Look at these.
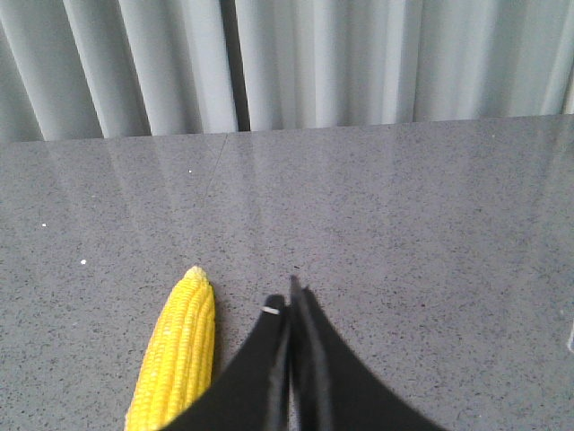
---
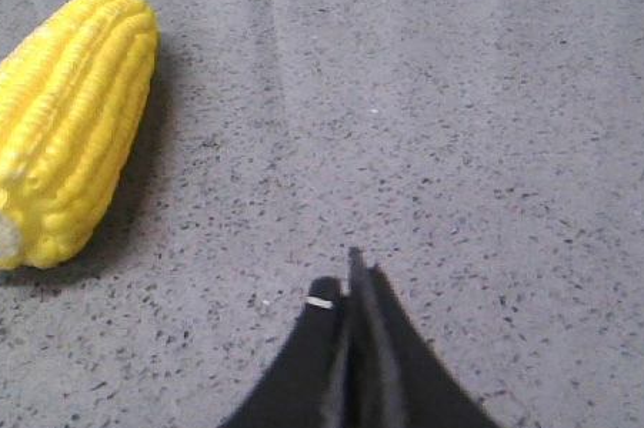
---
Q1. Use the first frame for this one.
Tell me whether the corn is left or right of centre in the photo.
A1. left

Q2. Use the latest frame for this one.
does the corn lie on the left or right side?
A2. left

